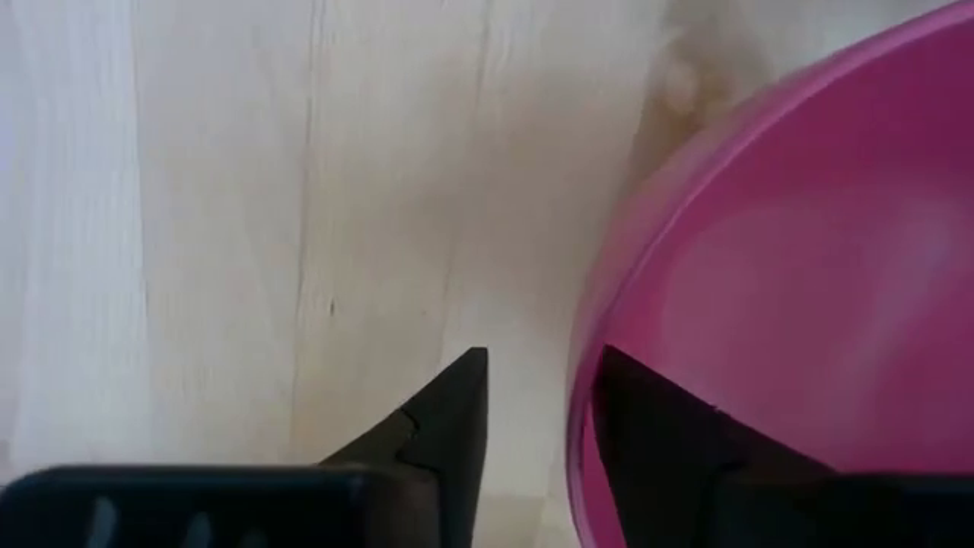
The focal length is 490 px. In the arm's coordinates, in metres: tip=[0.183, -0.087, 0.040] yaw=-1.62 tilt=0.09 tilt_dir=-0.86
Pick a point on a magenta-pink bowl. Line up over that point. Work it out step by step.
Magenta-pink bowl: pixel (792, 261)
Going straight down, the gripper lands at: (510, 286)
Error right in the picture: about 0.084 m
Error up in the picture: about 0.012 m
Picture right, in the arm's axes = (cos(yaw), sin(yaw)) = (cos(-1.62), sin(-1.62)) = (-0.049, -0.999)
Picture up, in the arm's axes = (-sin(yaw), cos(yaw)) = (0.999, -0.049)
Move = error right * picture right + error up * picture up = 0.084 * (-0.049, -0.999) + 0.012 * (0.999, -0.049) = (0.008, -0.085) m
Goal = tip + move = (0.183, -0.087) + (0.008, -0.085) = (0.191, -0.172) m
Distance to move = sqrt(0.008^2 + (-0.085)^2) = 0.085 m
Already lined up (within 0.02 m)? 0.085 >= 0.02, so no
